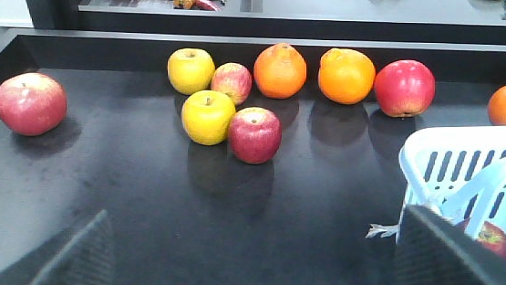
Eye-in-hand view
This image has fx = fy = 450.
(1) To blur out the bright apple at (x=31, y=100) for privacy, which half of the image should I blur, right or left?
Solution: Left
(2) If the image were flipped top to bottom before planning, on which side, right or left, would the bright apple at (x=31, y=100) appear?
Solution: Left
